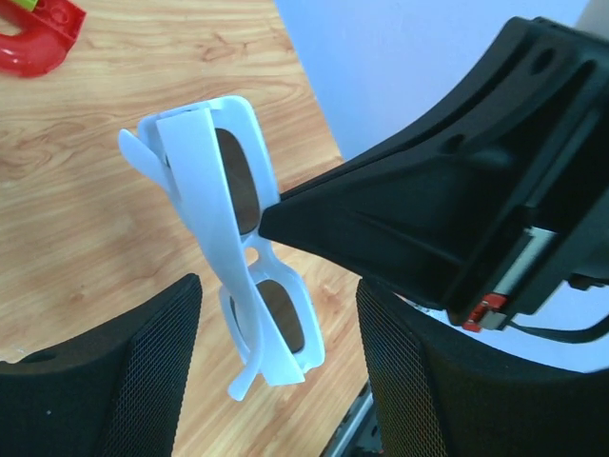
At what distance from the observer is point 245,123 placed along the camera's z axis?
147 mm

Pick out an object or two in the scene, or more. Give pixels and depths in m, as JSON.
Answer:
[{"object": "sunglasses", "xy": [234, 229], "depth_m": 0.147}]

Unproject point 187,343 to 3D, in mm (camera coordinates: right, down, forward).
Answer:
(-38, 37, 129)

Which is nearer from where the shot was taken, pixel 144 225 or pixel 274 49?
pixel 144 225

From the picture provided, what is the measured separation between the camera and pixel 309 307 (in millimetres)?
200

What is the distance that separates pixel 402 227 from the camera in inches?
6.28

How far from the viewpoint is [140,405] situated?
8.7 cm

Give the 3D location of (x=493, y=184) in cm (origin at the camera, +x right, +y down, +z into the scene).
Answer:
(6.4, -1.5, 14.3)

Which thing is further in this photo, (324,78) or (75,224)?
(324,78)

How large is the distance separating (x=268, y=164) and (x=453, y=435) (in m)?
0.115

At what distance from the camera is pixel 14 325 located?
246 millimetres

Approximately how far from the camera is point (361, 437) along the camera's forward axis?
1.529 ft

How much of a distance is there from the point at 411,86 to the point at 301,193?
44.8 centimetres

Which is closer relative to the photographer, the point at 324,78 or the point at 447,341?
the point at 447,341

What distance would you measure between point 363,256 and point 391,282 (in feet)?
0.049

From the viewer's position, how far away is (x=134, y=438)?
84 millimetres

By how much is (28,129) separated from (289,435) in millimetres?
347

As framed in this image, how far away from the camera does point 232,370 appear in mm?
364
